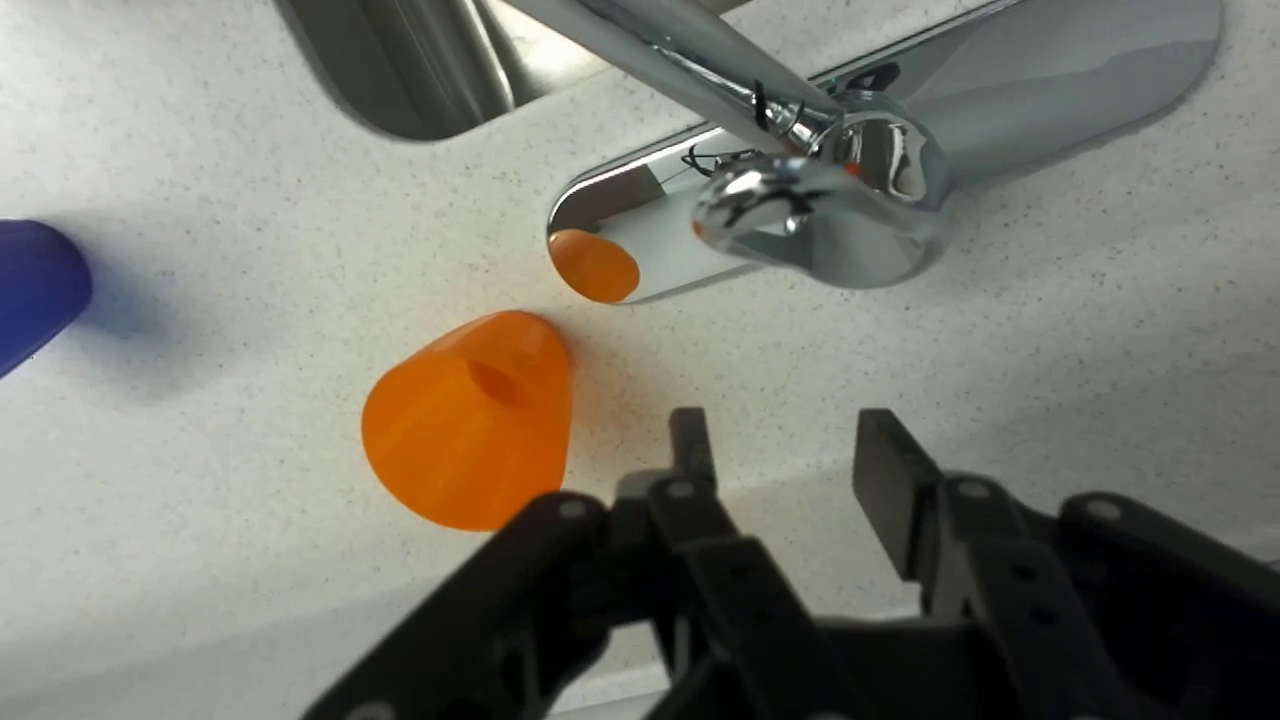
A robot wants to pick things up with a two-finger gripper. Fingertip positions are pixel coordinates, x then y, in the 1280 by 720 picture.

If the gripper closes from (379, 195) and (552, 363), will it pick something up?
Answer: No

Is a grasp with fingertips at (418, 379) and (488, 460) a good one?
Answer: No

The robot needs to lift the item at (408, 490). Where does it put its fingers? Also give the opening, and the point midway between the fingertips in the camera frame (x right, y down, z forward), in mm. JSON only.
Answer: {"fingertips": [[399, 334], [580, 450]], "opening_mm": 90, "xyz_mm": [-65, 13, 311]}

